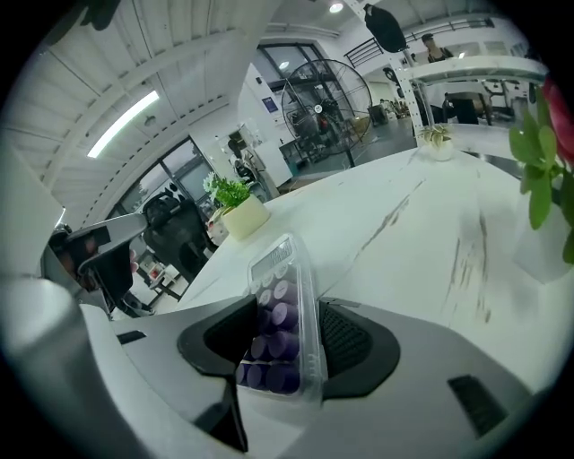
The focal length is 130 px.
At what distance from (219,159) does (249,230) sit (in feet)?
9.380

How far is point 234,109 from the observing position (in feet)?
8.224

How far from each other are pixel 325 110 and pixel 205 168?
3143 mm

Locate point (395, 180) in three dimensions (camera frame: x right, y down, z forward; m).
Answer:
(0.200, -0.094, 0.206)

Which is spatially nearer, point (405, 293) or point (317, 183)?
point (405, 293)

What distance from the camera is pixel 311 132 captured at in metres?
3.174

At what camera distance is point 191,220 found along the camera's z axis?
879mm

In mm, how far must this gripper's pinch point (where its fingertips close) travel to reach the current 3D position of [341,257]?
89

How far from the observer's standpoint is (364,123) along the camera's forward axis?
134.82 inches

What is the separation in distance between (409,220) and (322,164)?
302.7cm

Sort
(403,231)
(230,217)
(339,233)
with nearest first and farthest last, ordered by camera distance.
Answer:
(403,231)
(339,233)
(230,217)

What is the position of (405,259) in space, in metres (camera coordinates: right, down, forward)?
(0.117, 0.029, 0.108)

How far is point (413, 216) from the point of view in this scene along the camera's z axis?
13.5 centimetres

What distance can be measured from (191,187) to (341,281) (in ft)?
12.353

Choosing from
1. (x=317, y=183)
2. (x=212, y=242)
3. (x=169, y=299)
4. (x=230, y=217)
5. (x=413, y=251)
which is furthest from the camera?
(x=169, y=299)

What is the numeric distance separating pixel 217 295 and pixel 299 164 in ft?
12.261

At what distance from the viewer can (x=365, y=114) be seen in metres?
3.479

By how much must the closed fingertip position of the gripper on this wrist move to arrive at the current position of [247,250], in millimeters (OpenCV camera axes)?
(-81, -10, 180)

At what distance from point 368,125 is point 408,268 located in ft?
18.022

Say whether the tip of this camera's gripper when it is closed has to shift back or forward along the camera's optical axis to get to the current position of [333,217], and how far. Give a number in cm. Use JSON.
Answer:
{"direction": "forward", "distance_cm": 11.9}

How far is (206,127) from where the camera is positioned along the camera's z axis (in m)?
2.401

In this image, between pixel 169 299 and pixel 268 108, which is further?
pixel 268 108

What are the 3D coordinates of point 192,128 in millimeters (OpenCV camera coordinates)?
(-2196, -2344, 2270)

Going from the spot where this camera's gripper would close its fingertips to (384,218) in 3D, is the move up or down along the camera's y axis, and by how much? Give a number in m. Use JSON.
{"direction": "up", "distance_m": 0.070}

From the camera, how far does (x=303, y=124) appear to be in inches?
122.18

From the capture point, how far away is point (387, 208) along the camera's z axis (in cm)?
17.3

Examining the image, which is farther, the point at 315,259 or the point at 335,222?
the point at 335,222
